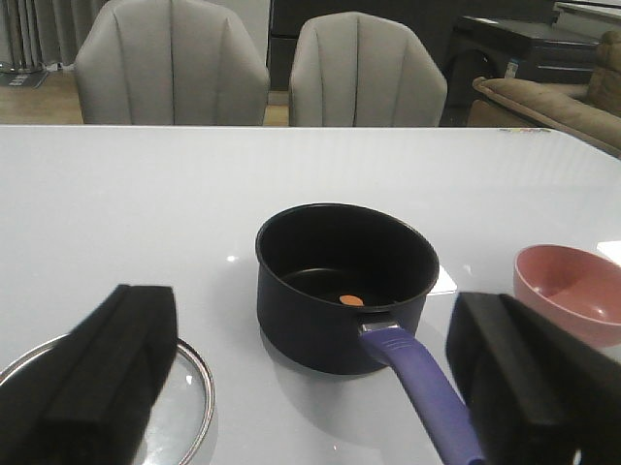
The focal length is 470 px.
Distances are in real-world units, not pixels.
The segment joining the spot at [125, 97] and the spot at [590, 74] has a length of 184.4 centimeters.
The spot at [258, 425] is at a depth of 37.0 centimeters.
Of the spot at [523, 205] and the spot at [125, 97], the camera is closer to the spot at [523, 205].
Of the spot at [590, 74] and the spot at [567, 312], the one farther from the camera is the spot at [590, 74].
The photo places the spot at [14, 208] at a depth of 59.9 centimeters.
